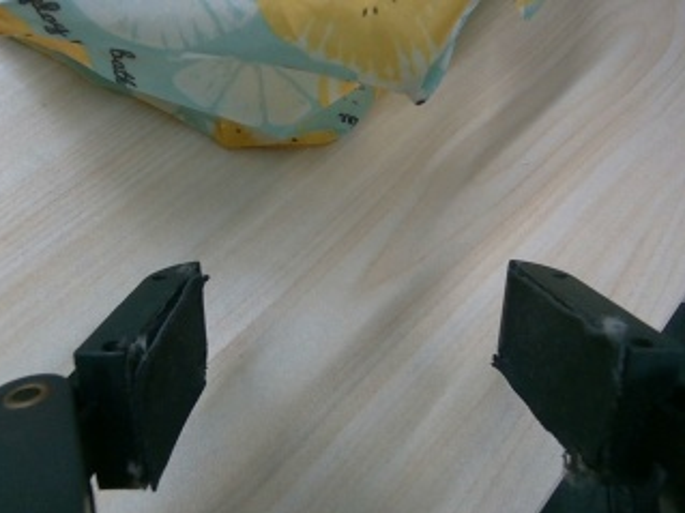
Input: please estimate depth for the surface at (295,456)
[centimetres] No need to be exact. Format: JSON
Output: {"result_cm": 11}
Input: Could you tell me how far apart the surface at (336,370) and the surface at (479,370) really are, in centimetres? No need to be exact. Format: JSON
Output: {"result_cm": 4}
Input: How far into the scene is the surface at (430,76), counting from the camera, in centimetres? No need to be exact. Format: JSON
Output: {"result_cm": 8}
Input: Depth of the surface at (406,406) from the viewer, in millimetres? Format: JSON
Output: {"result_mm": 119}
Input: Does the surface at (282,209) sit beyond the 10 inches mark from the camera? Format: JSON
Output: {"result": false}
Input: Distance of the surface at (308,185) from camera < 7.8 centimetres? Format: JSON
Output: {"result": false}
